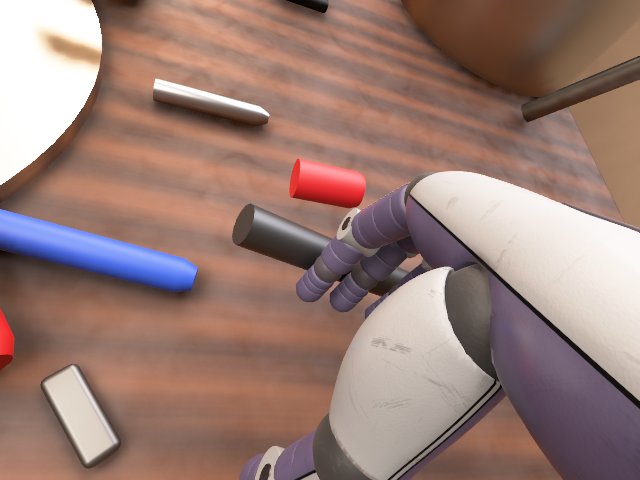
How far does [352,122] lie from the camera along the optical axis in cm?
42.0

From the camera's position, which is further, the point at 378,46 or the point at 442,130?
the point at 378,46

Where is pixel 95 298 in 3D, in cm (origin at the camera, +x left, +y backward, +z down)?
(14.5, -25.0, 3.8)

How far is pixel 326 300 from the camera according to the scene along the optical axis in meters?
0.305

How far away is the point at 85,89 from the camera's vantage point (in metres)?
0.307

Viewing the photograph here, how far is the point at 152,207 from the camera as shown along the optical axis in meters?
0.294

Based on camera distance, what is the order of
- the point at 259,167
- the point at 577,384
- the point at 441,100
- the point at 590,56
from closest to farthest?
the point at 577,384 < the point at 259,167 < the point at 441,100 < the point at 590,56

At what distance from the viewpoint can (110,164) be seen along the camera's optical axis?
299mm

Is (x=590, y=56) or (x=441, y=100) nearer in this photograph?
(x=441, y=100)

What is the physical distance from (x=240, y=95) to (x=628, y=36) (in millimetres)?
2562

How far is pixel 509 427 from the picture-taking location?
1.002ft

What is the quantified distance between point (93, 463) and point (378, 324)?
20.2 cm

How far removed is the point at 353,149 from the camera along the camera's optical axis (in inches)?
15.75

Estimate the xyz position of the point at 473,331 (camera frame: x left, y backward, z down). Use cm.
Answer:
(-3.0, -7.5, 1.8)

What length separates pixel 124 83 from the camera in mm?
342

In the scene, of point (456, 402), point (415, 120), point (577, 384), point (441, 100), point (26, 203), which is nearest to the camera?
point (577, 384)

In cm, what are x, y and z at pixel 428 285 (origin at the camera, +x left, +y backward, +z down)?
(-2.3, -8.4, 1.0)

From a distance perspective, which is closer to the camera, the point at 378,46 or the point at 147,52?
the point at 147,52

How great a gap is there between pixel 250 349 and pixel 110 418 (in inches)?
3.51

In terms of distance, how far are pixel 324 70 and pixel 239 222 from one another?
1.042 ft

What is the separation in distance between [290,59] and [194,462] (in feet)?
1.301

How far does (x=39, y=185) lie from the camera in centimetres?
27.3

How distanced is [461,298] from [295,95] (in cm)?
37.5
